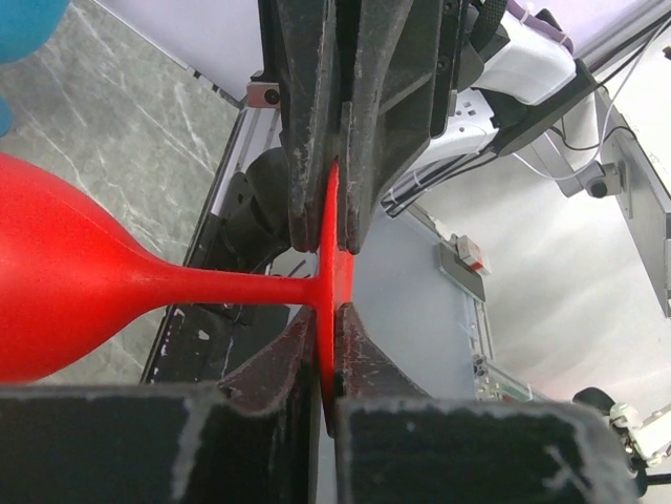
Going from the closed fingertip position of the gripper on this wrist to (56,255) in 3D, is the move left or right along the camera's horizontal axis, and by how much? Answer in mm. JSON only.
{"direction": "left", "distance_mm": 67}

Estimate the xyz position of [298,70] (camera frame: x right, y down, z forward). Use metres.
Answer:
(-0.009, -0.044, 0.109)

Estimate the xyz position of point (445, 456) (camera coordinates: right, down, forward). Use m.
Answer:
(0.008, 0.014, 0.031)

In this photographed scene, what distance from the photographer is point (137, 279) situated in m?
0.12

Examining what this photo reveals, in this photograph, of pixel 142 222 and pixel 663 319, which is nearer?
pixel 142 222

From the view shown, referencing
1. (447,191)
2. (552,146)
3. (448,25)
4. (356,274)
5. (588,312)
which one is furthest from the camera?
(588,312)

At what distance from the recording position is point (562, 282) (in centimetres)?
133.4

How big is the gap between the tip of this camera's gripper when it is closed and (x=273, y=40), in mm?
99

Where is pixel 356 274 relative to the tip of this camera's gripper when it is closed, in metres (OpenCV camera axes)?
(0.032, 0.014, 0.499)

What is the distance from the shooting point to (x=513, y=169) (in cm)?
98.3

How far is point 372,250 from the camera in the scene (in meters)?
0.71

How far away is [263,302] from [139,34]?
1.946 ft

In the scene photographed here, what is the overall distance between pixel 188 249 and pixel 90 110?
0.17m

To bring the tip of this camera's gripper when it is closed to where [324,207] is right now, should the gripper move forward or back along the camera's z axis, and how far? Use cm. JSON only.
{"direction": "back", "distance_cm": 4.5}

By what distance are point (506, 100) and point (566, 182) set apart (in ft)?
1.07

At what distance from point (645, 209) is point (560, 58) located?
0.32m

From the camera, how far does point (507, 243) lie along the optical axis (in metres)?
1.19

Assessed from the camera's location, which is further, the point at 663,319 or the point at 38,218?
the point at 663,319

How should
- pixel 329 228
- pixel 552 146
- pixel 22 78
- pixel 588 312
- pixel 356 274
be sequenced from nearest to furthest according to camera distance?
1. pixel 329 228
2. pixel 22 78
3. pixel 356 274
4. pixel 552 146
5. pixel 588 312

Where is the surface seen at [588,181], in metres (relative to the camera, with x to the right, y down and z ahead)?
(0.400, -0.112, 0.697)

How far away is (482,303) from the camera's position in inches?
35.19

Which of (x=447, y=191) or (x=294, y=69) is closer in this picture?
(x=294, y=69)

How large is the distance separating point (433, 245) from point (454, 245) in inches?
3.20

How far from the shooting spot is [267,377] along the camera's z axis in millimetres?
84

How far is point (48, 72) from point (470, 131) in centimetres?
42.8

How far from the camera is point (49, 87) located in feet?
1.49

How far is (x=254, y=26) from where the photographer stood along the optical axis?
2.054 ft
